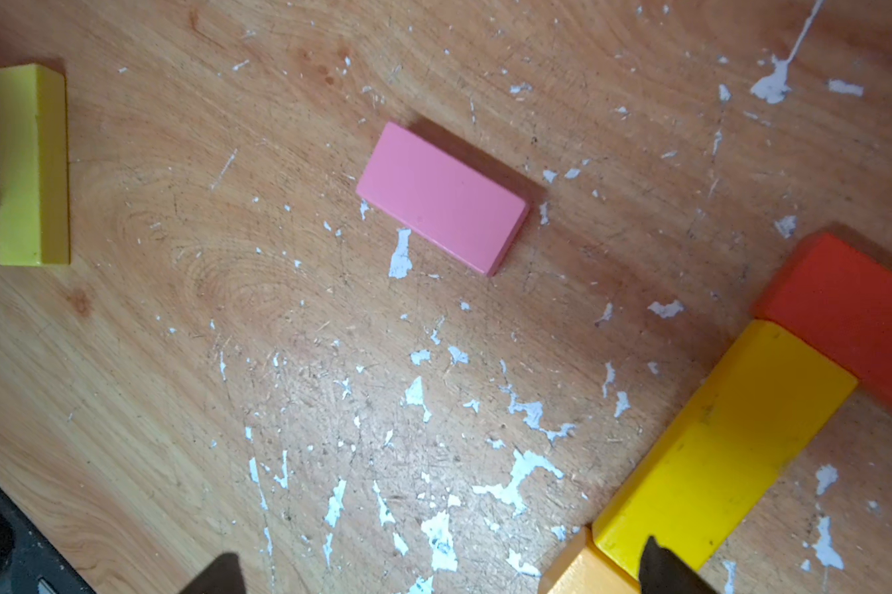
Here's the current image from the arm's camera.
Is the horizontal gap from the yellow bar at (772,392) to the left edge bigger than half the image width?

yes

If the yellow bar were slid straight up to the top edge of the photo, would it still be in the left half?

no

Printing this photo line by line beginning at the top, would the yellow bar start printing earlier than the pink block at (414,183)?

no

